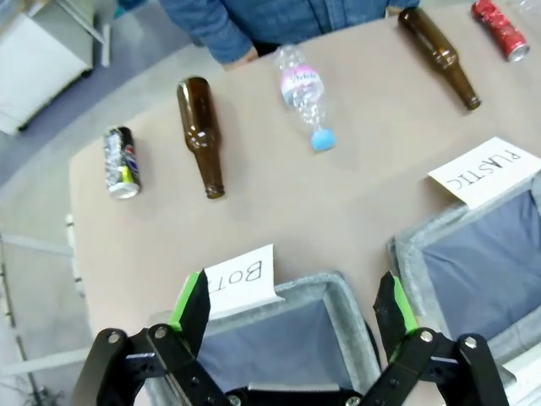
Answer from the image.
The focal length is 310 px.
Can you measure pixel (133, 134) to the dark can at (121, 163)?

I'd say 8.7 centimeters.

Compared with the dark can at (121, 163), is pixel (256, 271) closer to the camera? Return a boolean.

True

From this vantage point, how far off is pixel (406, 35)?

Roughly 42.4 centimeters.

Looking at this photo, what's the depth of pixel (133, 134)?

The depth is 49.9 centimeters.

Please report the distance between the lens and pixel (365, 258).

Pixel (365, 258) sits about 37.6 centimeters away.

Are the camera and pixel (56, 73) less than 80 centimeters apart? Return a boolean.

False

